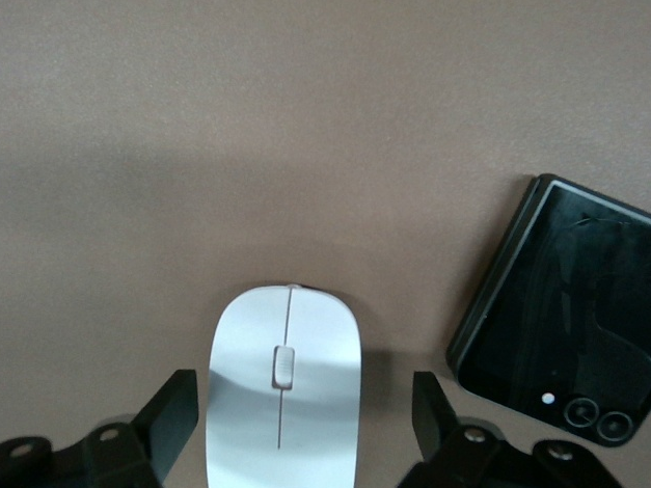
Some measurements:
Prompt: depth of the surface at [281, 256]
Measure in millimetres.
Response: Close to 156 millimetres.

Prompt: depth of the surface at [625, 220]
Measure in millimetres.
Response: Close to 131 millimetres.

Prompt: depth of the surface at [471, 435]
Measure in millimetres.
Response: Close to 108 millimetres.

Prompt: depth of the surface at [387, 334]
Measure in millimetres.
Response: Close to 157 millimetres.

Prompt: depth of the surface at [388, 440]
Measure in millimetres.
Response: Close to 163 millimetres.

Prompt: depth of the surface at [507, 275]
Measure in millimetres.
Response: Close to 138 millimetres.

